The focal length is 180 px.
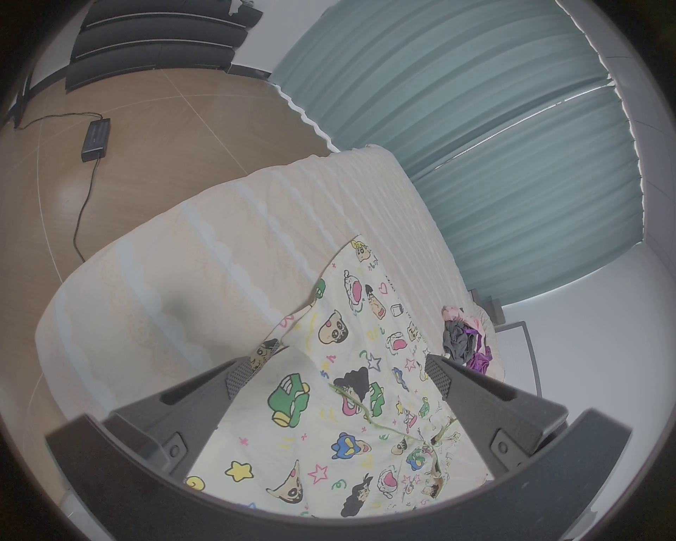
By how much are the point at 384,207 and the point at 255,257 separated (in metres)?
0.436

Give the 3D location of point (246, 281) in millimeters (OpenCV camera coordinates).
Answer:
(-88, 12, 166)

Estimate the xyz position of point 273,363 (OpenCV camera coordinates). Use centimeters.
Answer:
(-5.3, 7.7, 13.6)

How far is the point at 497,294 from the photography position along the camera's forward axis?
1.632m

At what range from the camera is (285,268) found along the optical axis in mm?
205

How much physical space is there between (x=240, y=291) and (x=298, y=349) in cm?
7.8

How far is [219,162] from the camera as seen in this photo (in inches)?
24.99

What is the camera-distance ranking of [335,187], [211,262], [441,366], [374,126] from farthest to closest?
[374,126] > [335,187] > [211,262] > [441,366]

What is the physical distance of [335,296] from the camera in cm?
22.9

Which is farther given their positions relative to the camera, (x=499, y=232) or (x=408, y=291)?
(x=499, y=232)

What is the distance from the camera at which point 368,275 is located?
319 millimetres

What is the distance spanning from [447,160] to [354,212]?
1.314 m

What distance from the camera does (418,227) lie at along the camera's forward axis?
0.728 meters

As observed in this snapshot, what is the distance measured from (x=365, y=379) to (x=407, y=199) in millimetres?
794

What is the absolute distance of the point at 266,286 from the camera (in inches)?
7.08

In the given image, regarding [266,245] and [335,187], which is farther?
[335,187]

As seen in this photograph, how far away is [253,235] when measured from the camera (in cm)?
19.1

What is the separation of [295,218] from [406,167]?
1.464m

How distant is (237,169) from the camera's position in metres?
0.693

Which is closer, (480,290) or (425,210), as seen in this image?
(425,210)

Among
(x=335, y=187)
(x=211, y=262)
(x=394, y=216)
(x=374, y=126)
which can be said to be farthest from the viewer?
(x=374, y=126)

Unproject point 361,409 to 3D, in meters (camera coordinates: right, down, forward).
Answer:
(0.029, 0.166, 0.184)

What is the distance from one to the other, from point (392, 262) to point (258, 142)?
3.264ft
